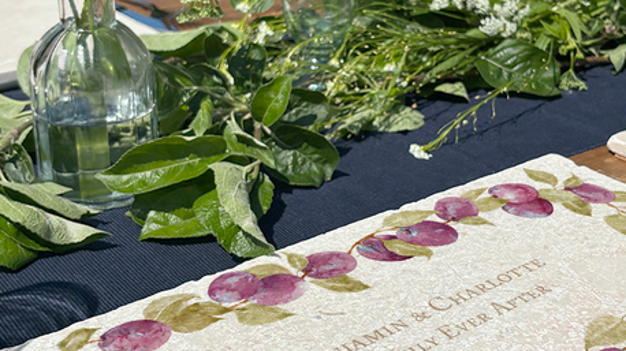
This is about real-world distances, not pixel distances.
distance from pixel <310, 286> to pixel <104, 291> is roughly 13.3 cm
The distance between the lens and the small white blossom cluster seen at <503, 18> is 111.5 cm.
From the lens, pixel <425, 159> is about 98.4 cm away.
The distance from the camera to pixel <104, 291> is 79.7 cm.
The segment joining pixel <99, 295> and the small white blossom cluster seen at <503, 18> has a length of 50.4 cm.
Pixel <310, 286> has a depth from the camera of 77.6 cm.
